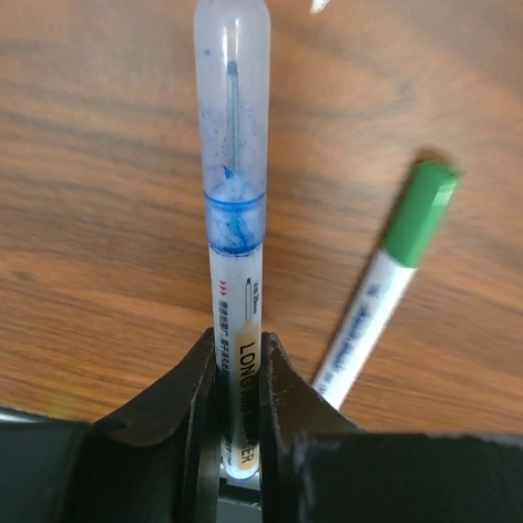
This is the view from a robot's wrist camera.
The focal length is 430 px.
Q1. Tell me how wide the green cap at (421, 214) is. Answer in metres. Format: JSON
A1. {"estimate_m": 0.013}

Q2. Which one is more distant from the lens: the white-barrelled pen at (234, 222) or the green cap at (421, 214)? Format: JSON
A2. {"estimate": "green cap"}

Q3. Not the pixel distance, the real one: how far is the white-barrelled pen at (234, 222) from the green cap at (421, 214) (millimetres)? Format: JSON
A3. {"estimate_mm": 68}

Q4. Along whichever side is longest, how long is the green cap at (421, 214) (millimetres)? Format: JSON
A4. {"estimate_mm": 31}

